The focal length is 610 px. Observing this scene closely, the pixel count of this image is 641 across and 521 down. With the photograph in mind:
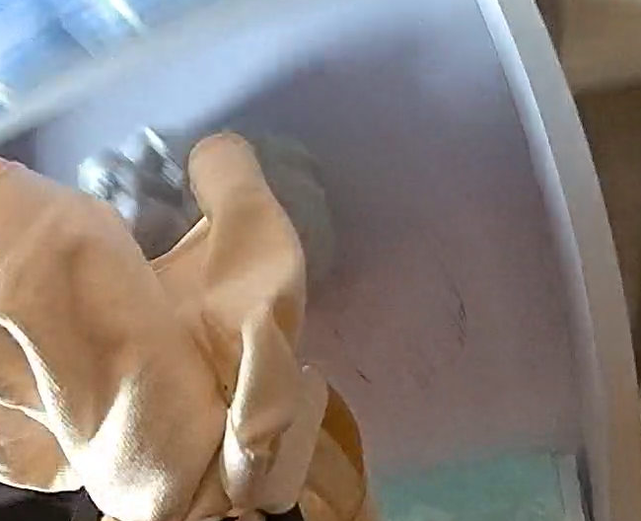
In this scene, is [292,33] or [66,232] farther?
[292,33]

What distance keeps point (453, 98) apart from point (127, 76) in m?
0.209

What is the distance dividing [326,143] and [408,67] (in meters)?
0.064

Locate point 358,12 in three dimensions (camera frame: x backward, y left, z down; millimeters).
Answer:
(-335, -27, -144)

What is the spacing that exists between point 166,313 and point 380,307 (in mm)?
226

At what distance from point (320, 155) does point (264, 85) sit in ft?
0.186

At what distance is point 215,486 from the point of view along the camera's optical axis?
92mm

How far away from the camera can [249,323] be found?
9.8 cm

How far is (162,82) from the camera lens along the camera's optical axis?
36.8cm

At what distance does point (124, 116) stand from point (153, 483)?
0.330 metres

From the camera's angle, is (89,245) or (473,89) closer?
(89,245)

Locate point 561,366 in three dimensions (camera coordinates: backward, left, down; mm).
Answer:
(-285, -123, 49)

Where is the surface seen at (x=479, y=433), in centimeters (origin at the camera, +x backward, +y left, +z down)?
(-29.1, -8.3, 8.4)

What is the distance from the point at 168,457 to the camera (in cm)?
8.8

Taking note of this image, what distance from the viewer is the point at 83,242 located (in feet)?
0.300

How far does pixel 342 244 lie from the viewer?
0.323 meters

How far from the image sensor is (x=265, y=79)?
0.348 m

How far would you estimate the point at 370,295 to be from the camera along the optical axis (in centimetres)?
31.6

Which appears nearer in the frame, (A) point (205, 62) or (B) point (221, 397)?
(B) point (221, 397)

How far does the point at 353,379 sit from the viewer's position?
0.313 m
